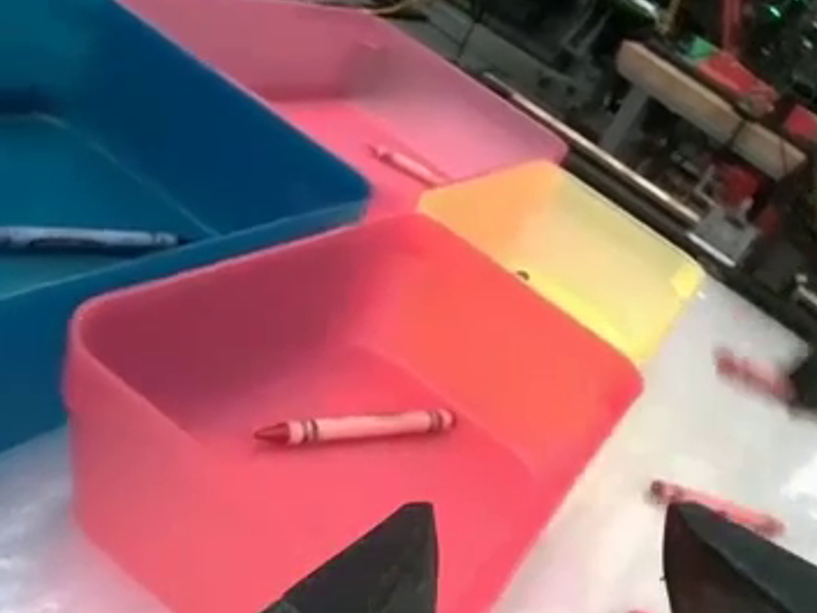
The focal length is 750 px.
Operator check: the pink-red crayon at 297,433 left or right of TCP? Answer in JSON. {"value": "left"}
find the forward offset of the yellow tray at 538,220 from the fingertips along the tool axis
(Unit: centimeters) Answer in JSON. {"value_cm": 43.5}
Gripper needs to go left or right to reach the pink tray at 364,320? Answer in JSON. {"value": "left"}
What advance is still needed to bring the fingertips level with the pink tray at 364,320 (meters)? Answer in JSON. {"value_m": 0.244}
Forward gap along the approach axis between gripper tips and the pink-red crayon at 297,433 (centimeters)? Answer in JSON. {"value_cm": 16.8}
